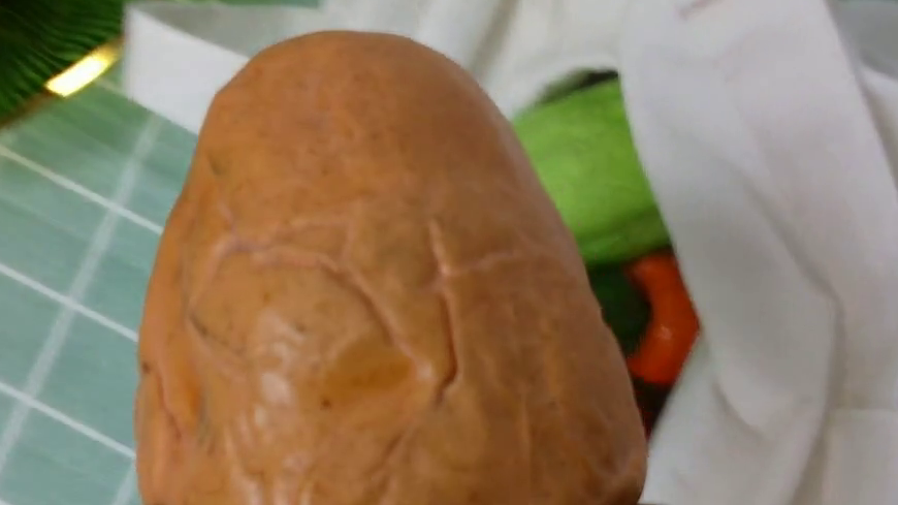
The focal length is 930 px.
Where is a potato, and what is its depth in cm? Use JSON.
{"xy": [388, 358], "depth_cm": 9.4}
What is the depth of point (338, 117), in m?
0.105
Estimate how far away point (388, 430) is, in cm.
9.2
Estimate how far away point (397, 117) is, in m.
0.105
